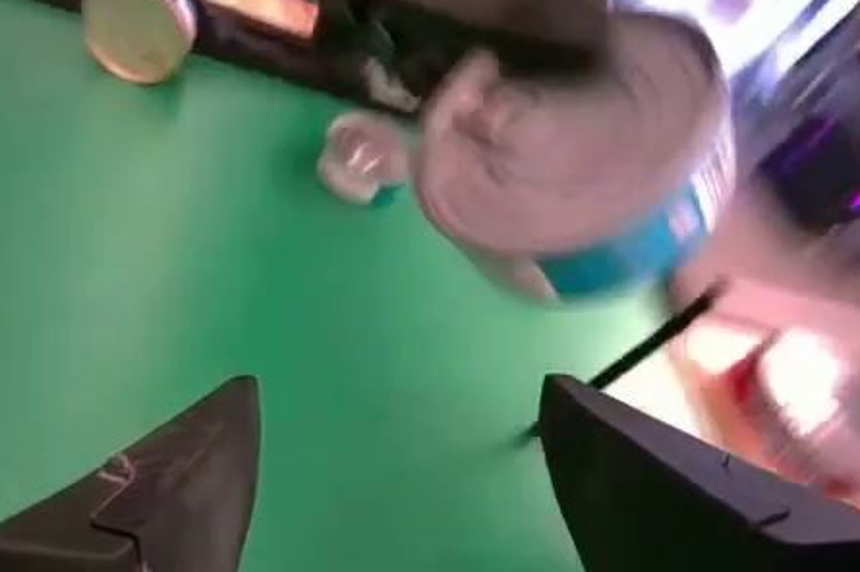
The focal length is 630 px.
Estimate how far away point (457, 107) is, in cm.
19.3
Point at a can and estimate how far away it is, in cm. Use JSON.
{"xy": [138, 12], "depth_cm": 49.0}
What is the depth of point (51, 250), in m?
0.401
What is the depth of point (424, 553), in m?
0.375
